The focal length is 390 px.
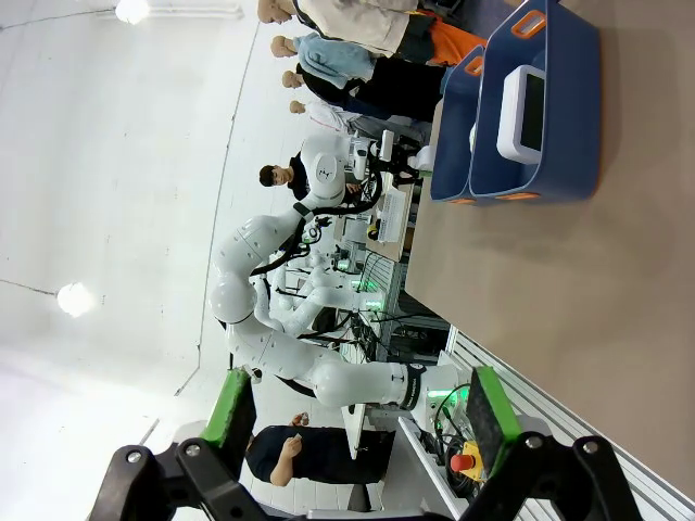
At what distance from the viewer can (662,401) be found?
0.25 metres

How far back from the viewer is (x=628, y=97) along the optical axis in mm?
337

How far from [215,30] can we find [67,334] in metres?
4.01

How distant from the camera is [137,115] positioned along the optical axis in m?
3.75

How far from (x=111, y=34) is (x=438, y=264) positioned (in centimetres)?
495.7

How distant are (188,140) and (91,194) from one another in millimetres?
1299

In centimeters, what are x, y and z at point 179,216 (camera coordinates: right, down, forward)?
(-184.2, -56.6, 398.8)

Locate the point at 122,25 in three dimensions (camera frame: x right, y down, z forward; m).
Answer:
(-2.772, -2.976, 3.561)

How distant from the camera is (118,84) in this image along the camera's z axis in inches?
143.90

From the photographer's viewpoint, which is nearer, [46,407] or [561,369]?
[561,369]

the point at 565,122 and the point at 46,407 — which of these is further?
the point at 46,407

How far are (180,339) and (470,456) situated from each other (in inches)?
158.34

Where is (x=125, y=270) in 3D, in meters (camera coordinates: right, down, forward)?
(-2.499, 0.028, 3.908)

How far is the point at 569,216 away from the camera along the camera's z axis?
1.479 feet

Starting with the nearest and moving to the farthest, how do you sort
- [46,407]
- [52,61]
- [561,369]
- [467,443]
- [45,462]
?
[561,369], [467,443], [45,462], [46,407], [52,61]

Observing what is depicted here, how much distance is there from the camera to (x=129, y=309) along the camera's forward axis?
3955 mm

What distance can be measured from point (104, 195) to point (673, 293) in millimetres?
4715

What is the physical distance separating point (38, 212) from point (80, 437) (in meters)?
2.77

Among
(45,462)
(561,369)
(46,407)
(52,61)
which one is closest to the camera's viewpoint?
(561,369)

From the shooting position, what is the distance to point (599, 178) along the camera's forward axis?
0.39 m

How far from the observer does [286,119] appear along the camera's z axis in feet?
13.53

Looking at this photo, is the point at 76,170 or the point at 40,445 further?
the point at 76,170

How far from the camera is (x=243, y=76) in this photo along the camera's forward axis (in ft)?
13.03
